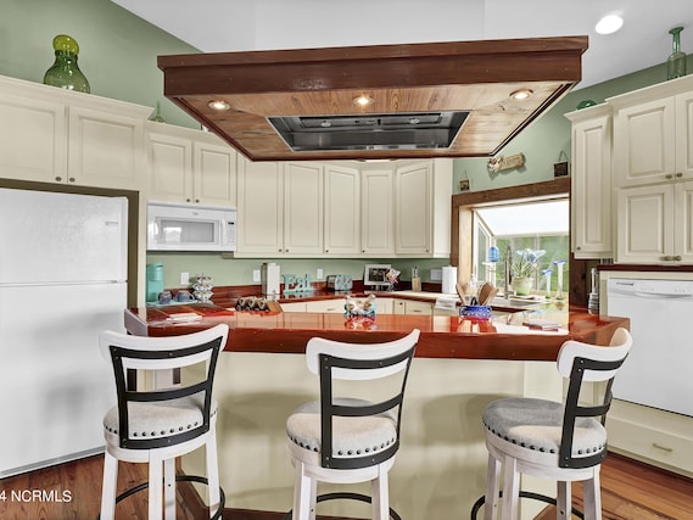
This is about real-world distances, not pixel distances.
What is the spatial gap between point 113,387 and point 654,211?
12.9 ft

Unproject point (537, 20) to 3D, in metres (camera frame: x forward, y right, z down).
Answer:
(2.71, 1.31, -1.64)

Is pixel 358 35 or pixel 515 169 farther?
pixel 515 169

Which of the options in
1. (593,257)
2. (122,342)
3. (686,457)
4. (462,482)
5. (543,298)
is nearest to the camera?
(122,342)

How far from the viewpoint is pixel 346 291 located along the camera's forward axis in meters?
4.79

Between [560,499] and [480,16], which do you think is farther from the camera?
[480,16]

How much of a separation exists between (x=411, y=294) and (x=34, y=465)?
3424mm

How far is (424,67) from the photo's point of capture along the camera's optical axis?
1.59 metres

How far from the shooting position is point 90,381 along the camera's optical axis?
8.94ft

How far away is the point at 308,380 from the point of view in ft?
6.45

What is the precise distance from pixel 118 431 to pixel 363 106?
1676 mm

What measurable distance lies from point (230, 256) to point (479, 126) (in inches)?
107

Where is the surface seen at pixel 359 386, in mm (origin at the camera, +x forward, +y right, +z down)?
(1934, 65, 613)

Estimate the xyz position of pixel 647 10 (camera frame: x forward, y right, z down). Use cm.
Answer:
(254, 193, -160)

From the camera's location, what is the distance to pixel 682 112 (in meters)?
2.59

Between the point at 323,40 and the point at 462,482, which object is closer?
the point at 462,482

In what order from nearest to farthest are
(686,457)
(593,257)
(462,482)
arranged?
(462,482) < (686,457) < (593,257)

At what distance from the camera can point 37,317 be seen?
100 inches

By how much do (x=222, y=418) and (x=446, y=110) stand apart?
184 centimetres

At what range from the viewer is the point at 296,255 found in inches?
170

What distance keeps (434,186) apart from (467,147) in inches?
79.6

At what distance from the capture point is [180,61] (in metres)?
1.68

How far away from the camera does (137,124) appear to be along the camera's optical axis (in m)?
3.00
